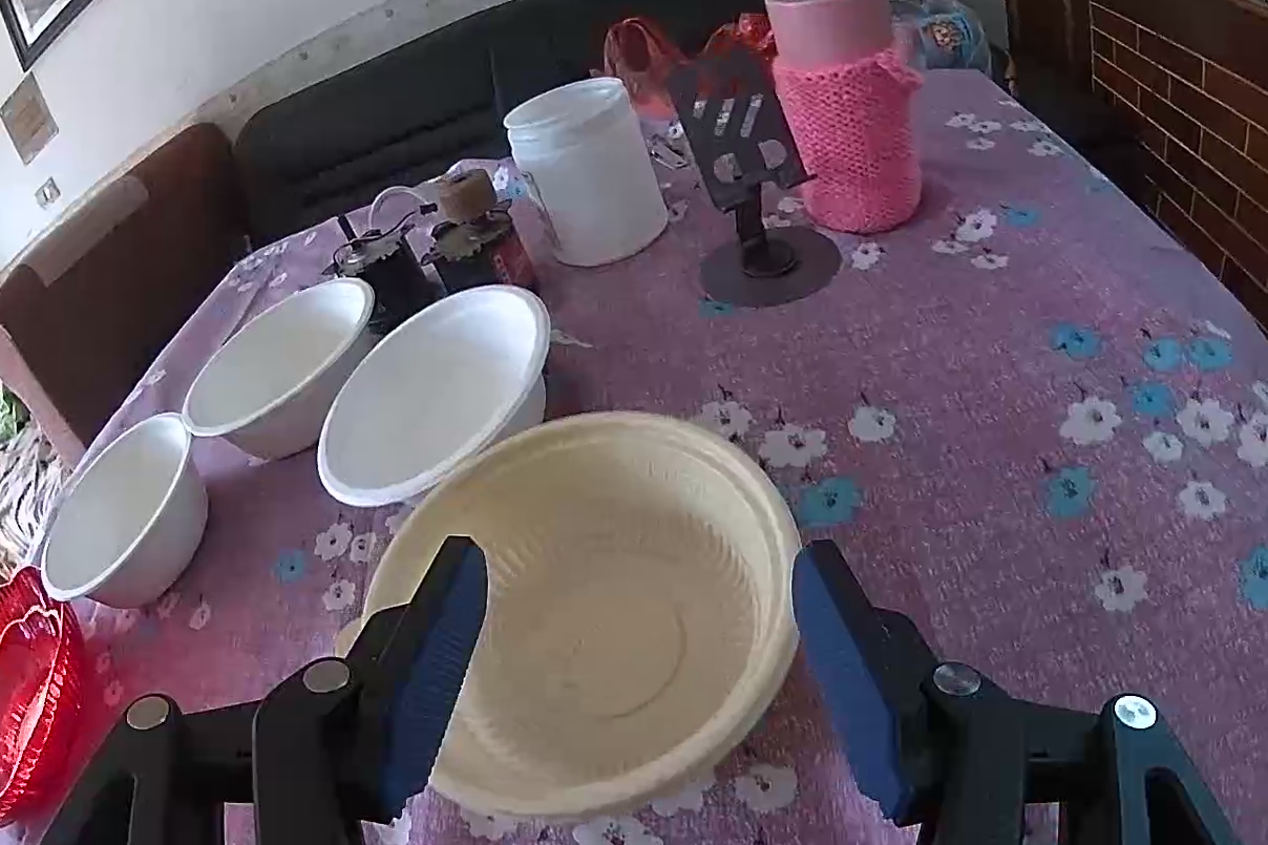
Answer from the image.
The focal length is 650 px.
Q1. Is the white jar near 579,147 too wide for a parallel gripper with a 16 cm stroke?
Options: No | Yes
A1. No

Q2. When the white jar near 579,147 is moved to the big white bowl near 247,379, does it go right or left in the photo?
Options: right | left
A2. left

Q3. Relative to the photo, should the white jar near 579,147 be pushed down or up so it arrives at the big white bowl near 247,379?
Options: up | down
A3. down

